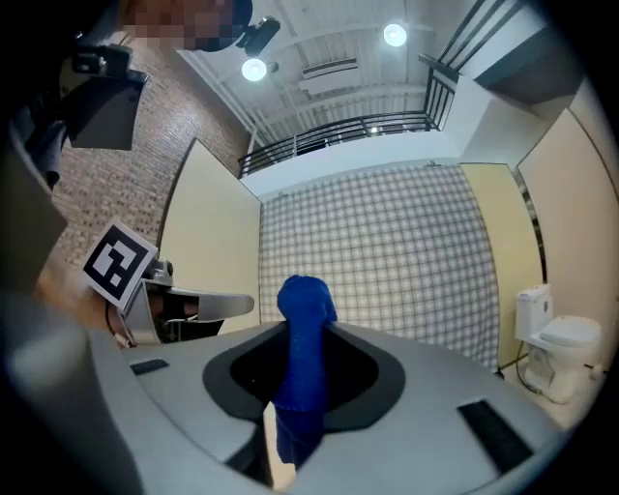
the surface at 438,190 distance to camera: 0.84 metres
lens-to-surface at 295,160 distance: 2.13 metres
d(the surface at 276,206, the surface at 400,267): 1.15 metres
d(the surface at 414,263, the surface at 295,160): 2.18 metres
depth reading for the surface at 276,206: 1.33 metres
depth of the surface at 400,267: 0.85 metres
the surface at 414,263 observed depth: 0.83 metres
